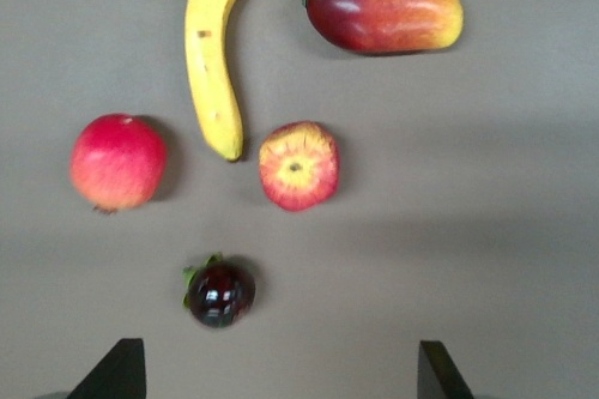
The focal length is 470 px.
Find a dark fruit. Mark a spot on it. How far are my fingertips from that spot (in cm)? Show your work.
Where the fingertips would meet: pixel (281, 365), depth ≈ 16.4 cm
Dark fruit: pixel (219, 292), depth ≈ 40.0 cm
Ahead = object depth − fingertip depth = 40.0 − 16.4 = 23.6 cm
Right of the fingertips ≈ -6.8 cm
Down from the fingertips ≈ 2.7 cm
Straight-line distance = √(ahead² + right² + down²) = √(23.6² + (-6.8)² + 2.7²) = 24.7 cm
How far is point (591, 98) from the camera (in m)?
0.395
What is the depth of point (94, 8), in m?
0.406
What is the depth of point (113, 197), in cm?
37.5
